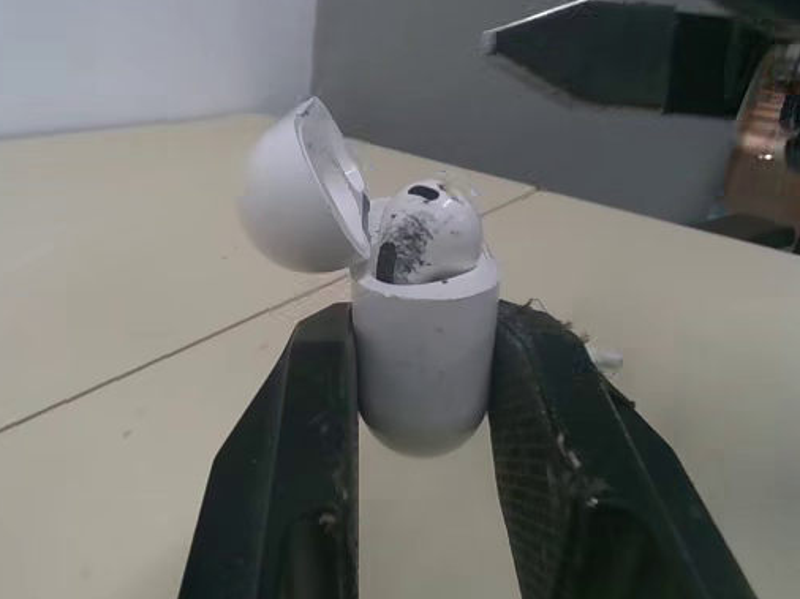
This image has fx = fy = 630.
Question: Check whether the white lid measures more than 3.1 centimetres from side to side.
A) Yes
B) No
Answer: B)

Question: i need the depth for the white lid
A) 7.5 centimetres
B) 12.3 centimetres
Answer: A)

